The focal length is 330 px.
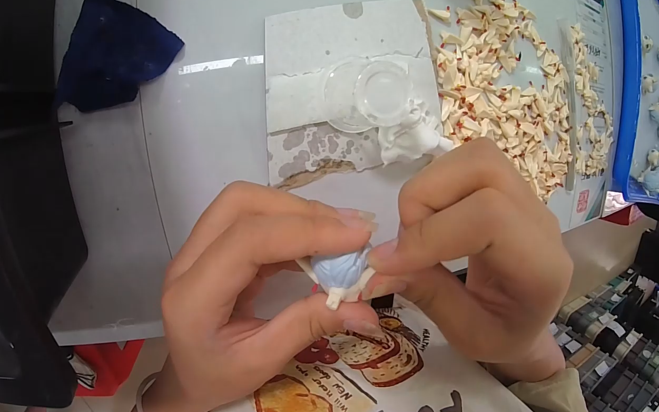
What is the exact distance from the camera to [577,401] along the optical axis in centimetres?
17.6

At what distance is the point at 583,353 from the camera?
122.7 cm

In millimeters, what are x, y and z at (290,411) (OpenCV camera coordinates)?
(-28, 141, 189)

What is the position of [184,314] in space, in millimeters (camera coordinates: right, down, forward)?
(-50, 37, 100)

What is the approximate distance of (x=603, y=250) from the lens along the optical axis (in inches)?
70.56

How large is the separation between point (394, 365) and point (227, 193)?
18.5 centimetres

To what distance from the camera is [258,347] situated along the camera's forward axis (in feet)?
0.395

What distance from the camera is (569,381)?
195 millimetres

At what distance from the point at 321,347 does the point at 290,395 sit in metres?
0.053

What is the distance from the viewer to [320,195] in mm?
170

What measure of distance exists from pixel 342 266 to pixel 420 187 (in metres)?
0.039

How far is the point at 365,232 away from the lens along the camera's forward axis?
11.4 centimetres

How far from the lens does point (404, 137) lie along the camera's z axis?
0.164 m

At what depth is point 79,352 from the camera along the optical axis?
18.07 inches

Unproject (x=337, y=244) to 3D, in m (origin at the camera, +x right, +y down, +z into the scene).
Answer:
(0.003, 0.013, 0.109)

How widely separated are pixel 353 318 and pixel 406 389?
0.131 m
